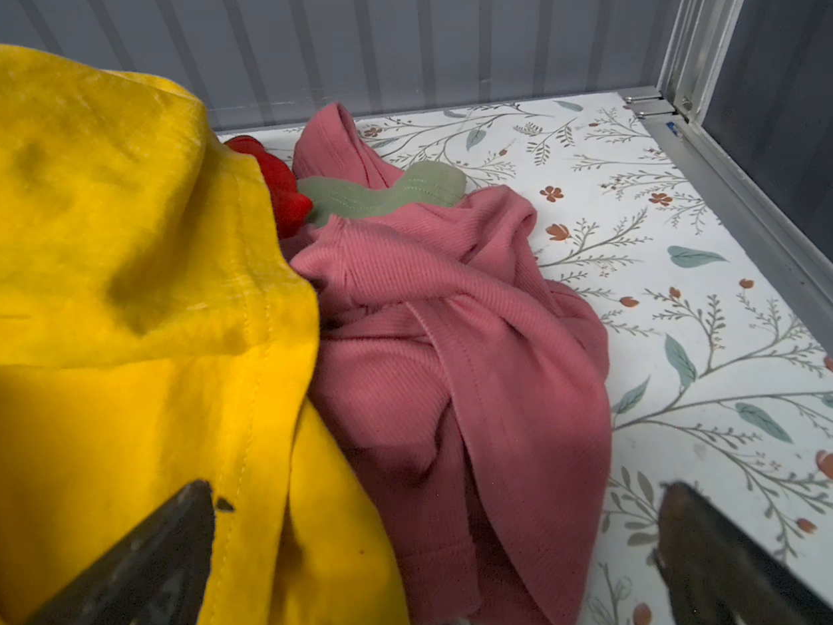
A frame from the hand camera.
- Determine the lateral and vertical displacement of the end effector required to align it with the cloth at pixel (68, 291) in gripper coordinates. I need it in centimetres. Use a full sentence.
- In gripper coordinates, pointing the fingers straight at the cloth at pixel (68, 291) calls for a shift of 9.4 cm to the left and 2.6 cm up.
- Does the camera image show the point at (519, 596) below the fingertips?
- Yes.
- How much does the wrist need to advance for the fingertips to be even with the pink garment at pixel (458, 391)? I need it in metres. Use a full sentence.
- Along the gripper's pointing direction, the pink garment at pixel (458, 391) lies ahead of the fingertips by 0.058 m.
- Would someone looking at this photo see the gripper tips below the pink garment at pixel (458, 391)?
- Yes.
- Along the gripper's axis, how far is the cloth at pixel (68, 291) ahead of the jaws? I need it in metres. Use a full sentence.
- Along the tool axis, the cloth at pixel (68, 291) sits beyond the tool tip by 0.039 m.
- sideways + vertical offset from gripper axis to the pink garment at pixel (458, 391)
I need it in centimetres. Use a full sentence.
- The alignment correction needed for the pink garment at pixel (458, 391) in the gripper's own frame is 0.9 cm to the right and 2.5 cm down.
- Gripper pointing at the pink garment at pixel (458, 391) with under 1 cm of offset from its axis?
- No.
